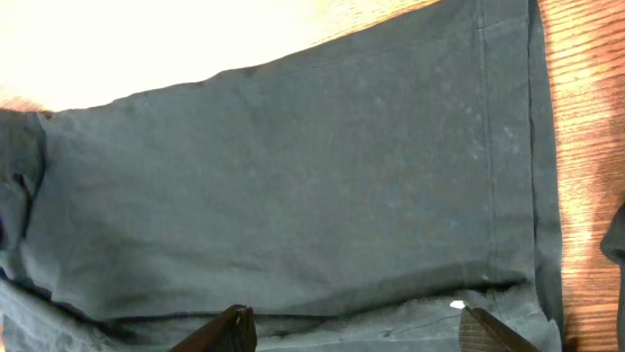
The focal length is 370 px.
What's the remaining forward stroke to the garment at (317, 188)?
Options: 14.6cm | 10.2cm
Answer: 14.6cm
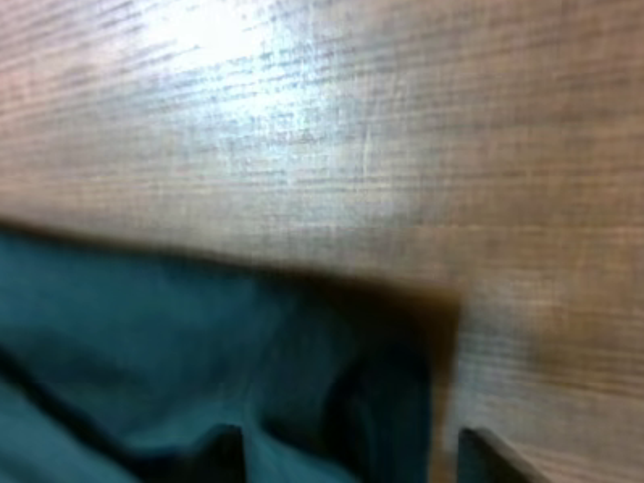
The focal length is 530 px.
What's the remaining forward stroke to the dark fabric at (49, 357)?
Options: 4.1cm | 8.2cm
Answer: 8.2cm
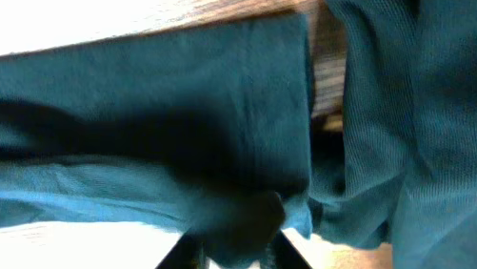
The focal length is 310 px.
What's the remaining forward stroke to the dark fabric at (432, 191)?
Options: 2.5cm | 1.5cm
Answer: 2.5cm
